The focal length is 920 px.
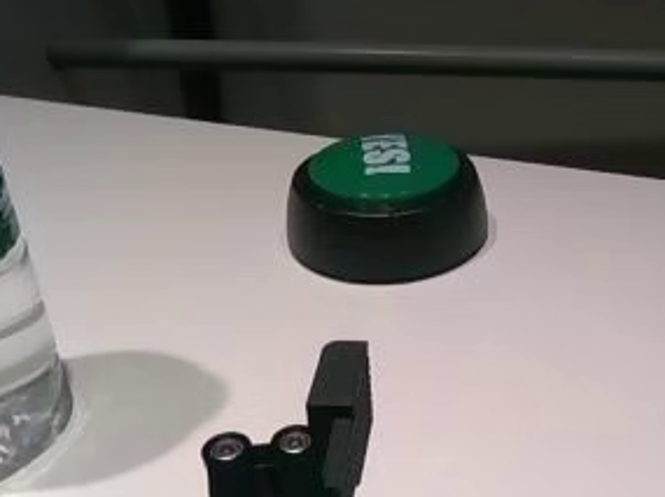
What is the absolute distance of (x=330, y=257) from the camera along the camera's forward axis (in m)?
0.361

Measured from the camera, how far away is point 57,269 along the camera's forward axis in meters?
0.398

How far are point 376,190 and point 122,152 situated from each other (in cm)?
19.0

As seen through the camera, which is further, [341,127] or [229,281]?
[341,127]

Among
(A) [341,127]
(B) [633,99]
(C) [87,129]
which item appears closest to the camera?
(C) [87,129]

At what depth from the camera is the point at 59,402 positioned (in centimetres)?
29.8

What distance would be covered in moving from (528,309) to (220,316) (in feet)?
0.378

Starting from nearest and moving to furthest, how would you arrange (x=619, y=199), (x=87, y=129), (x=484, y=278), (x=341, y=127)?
(x=484, y=278), (x=619, y=199), (x=87, y=129), (x=341, y=127)

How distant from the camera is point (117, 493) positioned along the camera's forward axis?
11.00 inches

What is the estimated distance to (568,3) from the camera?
0.813m

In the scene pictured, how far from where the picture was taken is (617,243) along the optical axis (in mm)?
373

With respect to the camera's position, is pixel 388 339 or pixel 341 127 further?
pixel 341 127

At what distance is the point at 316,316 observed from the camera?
0.350 meters

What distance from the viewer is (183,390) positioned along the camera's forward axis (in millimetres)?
318

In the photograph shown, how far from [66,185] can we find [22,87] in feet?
0.998

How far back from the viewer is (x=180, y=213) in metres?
0.433

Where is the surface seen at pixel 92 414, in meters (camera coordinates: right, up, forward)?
(-0.075, -0.053, 0.312)

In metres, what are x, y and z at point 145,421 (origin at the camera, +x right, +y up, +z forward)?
(-0.058, -0.055, 0.307)

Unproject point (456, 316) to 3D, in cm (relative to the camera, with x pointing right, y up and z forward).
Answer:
(4.6, -2.5, 34.1)

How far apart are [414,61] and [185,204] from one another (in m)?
0.350

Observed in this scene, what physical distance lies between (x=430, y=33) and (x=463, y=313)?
57.9 cm

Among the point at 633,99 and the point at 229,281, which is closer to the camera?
the point at 229,281

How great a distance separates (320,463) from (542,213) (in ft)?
0.911
